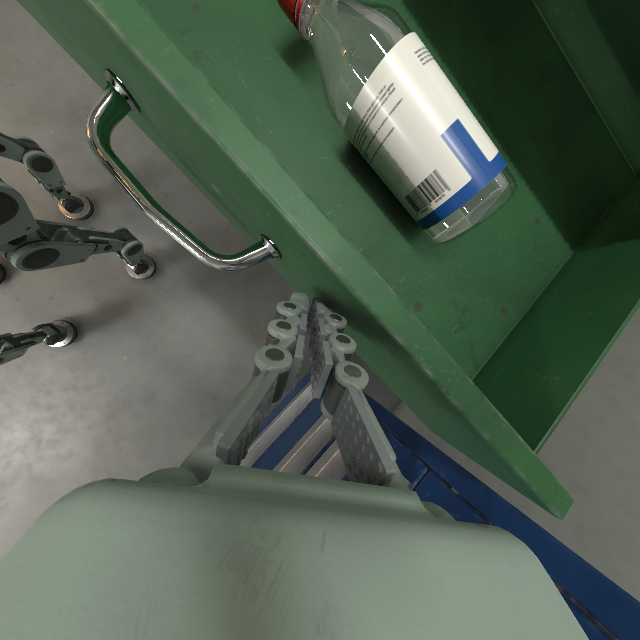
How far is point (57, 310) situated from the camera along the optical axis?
78.7 cm

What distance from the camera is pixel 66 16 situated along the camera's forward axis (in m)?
0.120

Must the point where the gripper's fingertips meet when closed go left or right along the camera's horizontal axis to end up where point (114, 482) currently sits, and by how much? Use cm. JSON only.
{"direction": "left", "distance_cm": 2.5}

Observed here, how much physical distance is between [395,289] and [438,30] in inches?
11.52

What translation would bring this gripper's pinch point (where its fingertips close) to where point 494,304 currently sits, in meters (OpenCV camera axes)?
(0.212, -0.019, 0.119)

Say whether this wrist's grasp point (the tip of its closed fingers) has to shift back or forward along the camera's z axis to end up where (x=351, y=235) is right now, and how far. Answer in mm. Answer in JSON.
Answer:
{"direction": "forward", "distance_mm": 80}

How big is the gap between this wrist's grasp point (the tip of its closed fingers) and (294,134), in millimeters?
191

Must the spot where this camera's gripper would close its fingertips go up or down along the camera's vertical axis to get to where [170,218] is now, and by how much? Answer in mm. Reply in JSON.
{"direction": "up", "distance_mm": 66}

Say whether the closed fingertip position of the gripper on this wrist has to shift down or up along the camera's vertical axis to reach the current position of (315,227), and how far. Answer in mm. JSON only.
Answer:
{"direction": "up", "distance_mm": 45}

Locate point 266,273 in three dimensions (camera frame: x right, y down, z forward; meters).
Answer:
(-0.221, -0.192, 0.939)

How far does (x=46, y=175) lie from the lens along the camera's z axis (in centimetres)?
63.9

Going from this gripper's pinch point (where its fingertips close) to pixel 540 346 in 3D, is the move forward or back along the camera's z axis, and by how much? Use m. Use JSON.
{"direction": "forward", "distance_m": 0.082}

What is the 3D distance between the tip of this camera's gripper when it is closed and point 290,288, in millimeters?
830

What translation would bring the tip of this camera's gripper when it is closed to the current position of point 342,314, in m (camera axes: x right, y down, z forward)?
(0.022, -0.005, 0.010)

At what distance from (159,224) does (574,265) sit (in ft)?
1.423

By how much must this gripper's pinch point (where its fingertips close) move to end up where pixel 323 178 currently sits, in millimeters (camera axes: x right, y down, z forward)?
(10, -140, 74)

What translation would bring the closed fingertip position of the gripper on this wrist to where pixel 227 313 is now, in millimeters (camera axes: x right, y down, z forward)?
(-361, -27, 757)

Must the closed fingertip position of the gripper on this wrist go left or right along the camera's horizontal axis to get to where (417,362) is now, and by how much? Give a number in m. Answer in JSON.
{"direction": "right", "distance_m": 0.059}

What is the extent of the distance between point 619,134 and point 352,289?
491 mm

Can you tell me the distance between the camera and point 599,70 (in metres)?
0.283
